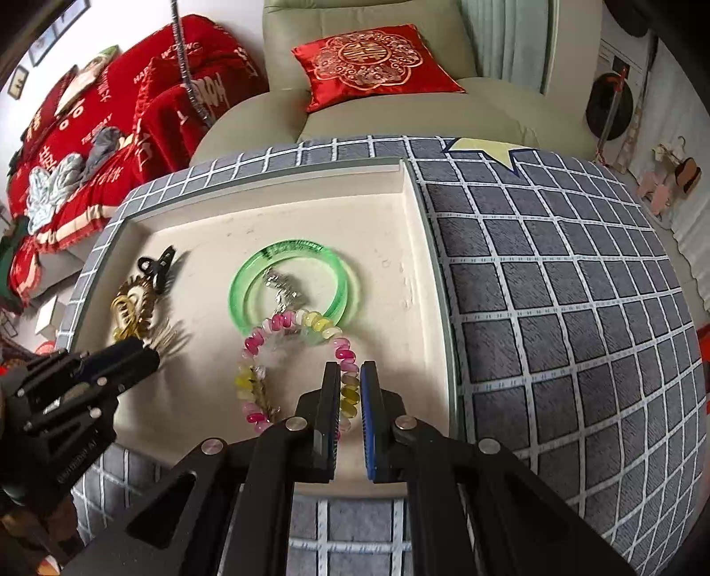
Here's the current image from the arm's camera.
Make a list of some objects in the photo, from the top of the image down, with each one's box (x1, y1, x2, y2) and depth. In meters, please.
- white shallow tray: [74, 163, 455, 496], 0.197 m
- green bangle: [228, 239, 348, 335], 0.171 m
- black hair claw clip: [138, 245, 176, 296], 0.182 m
- colorful beaded bracelet: [235, 309, 360, 434], 0.124 m

